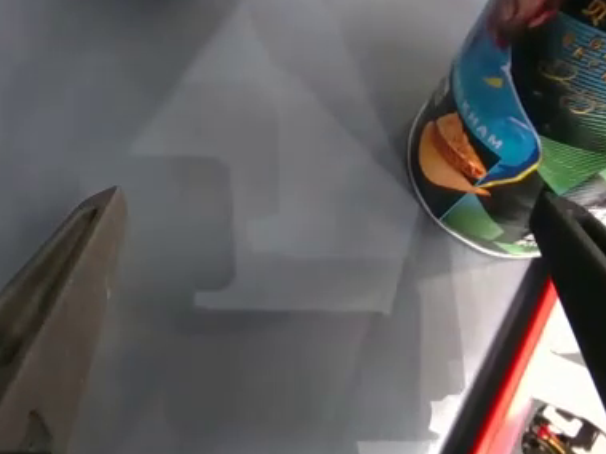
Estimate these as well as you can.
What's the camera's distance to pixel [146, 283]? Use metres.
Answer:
0.165 metres
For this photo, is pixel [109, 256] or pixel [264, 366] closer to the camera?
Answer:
Pixel [109, 256]
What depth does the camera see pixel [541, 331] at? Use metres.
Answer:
0.169 metres
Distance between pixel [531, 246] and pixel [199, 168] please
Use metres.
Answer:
0.110 metres
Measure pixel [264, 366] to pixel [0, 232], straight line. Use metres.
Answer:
0.096 metres
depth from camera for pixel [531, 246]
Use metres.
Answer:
0.163 metres
